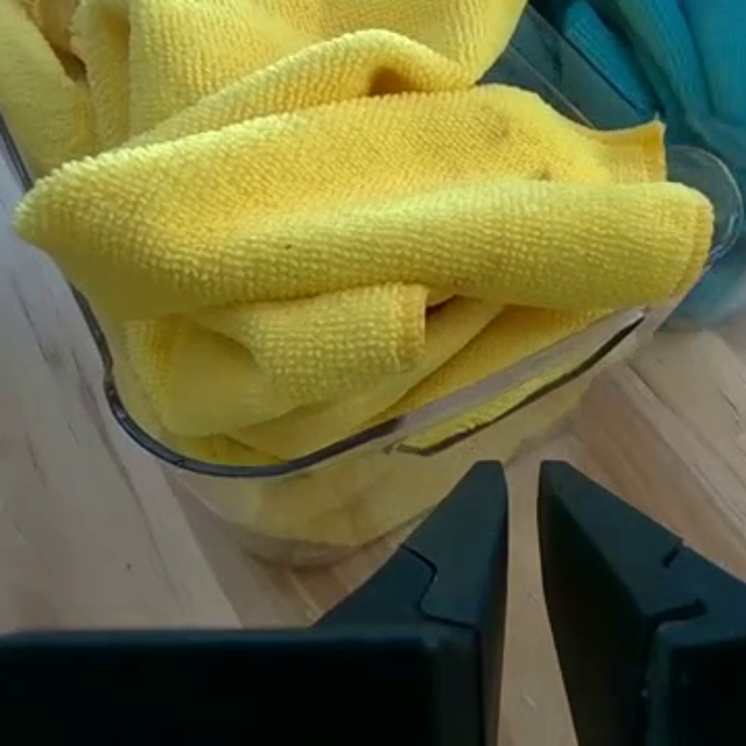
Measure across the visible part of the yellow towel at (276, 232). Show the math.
Physical span ~ 14.0 cm
Edge pixels: (21, 232), (709, 232)
Span in the image = 709 - 21 = 688 px
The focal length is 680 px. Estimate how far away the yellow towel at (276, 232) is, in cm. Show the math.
Depth = focal length * physical span / span in the image = 680 * 14.0 / 688 = 13.8 cm
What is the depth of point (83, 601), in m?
0.21
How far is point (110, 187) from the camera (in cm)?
12.8
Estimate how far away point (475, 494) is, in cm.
9.2
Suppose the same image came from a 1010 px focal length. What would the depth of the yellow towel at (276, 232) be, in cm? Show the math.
Depth = focal length * physical span / span in the image = 1010 * 14.0 / 688 = 20.6 cm
